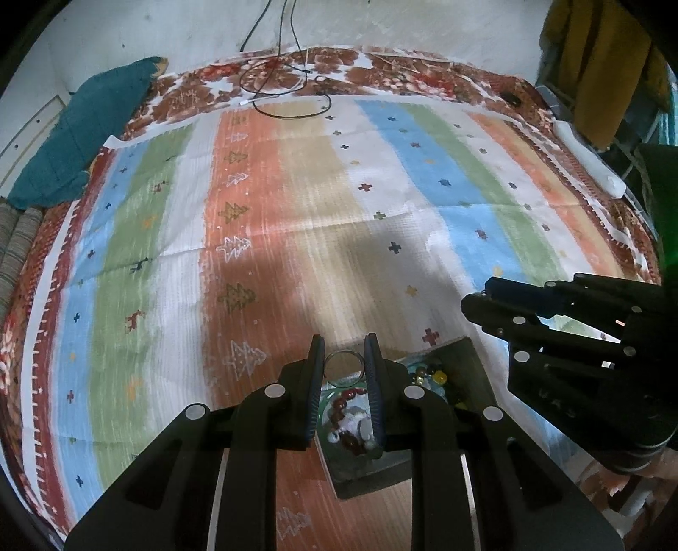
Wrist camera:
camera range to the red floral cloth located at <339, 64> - 0.62m
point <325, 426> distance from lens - 0.21m
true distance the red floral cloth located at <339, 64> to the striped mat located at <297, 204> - 0.65m
